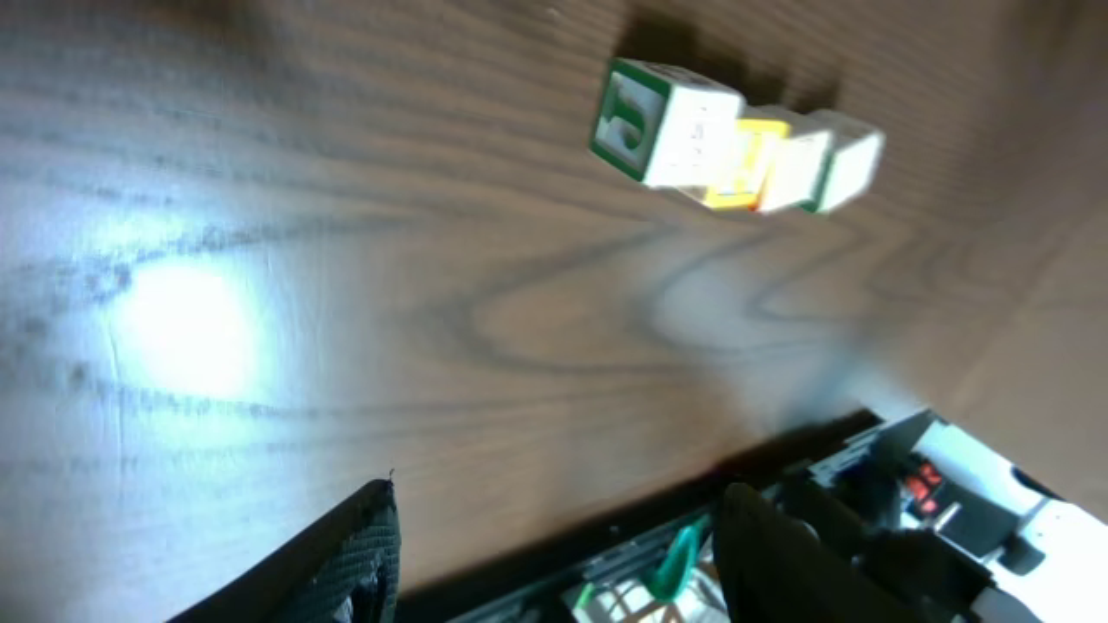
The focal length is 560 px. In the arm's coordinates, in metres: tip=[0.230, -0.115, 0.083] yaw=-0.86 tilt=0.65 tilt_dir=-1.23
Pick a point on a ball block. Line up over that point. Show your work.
Ball block: pixel (663, 130)
Spot straight below the gripper: (352, 249)
Gap right in the picture ≈ 0.082 m
Gap up in the picture ≈ 0.027 m
Picture right, in the arm's axes = (cos(yaw), sin(yaw)) = (cos(-0.86), sin(-0.86)) = (0.652, -0.758)
Picture up, in the arm's axes = (-sin(yaw), cos(yaw)) = (0.758, 0.652)
Move = gap right × picture right + gap up × picture up = 0.082 × (0.652, -0.758) + 0.027 × (0.758, 0.652) = (0.074, -0.045) m
Goal = tip + move = (0.230, -0.115) + (0.074, -0.045) = (0.304, -0.160) m
Distance to move = √(0.074² + (-0.045)²) = 0.087 m
Lined up already (within 0.02 m)? 0.087 ≥ 0.02, so no
